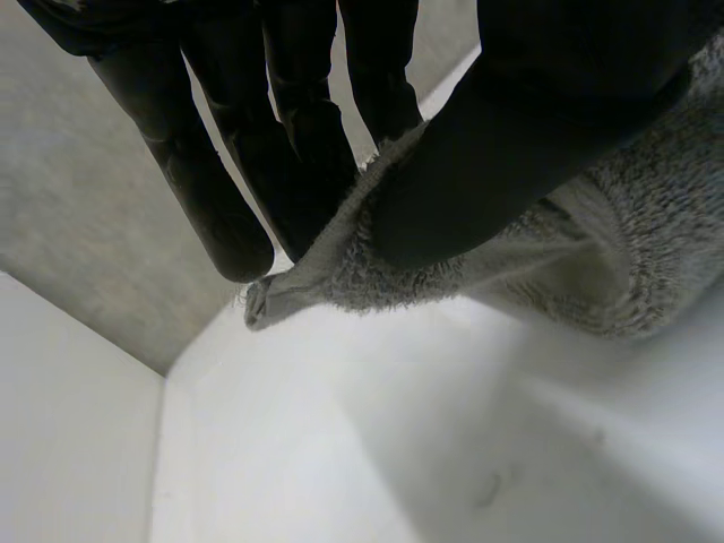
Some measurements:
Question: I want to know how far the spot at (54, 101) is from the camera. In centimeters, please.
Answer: 57.3 centimeters

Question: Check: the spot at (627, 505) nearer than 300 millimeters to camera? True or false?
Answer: True

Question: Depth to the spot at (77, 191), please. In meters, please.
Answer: 0.607 meters

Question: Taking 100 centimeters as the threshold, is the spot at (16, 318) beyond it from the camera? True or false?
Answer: False

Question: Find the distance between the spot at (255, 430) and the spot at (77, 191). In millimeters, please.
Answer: 449 millimeters

